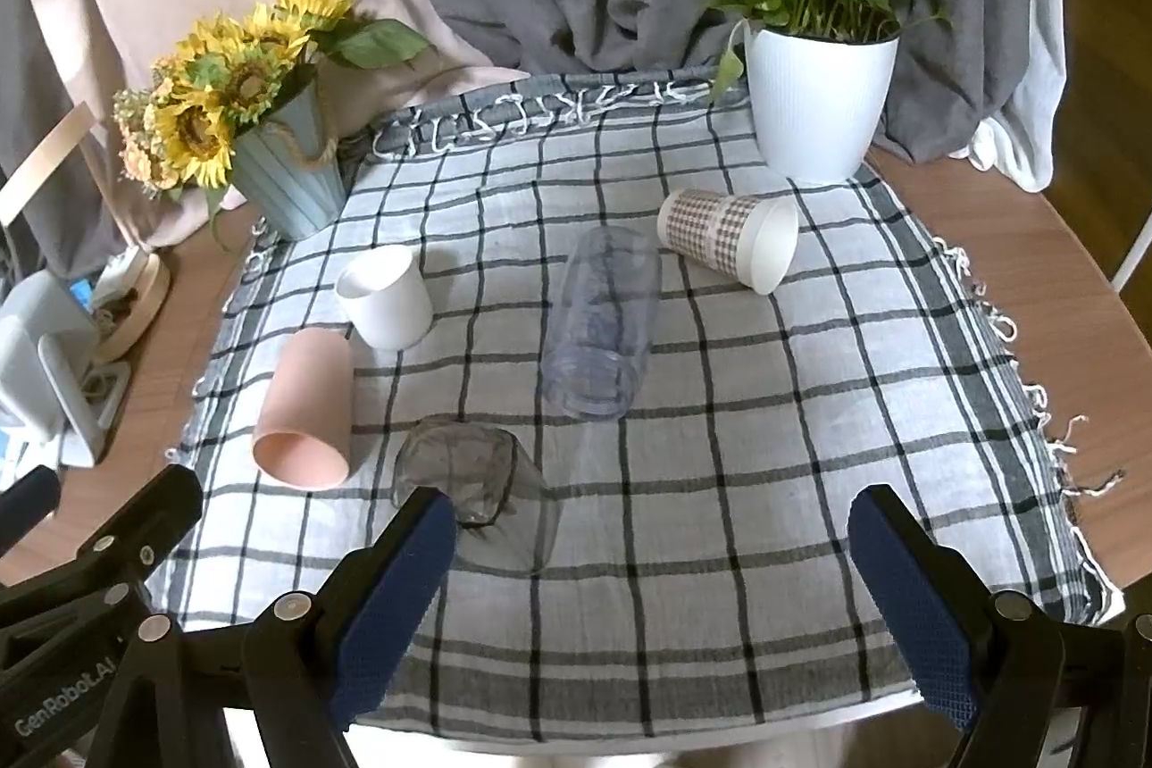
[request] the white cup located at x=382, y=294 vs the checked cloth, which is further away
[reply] white cup
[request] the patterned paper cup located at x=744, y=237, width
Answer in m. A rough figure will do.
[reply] 0.06
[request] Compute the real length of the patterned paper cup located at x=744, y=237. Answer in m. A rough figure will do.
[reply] 0.11
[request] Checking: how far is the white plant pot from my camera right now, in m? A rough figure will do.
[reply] 0.42
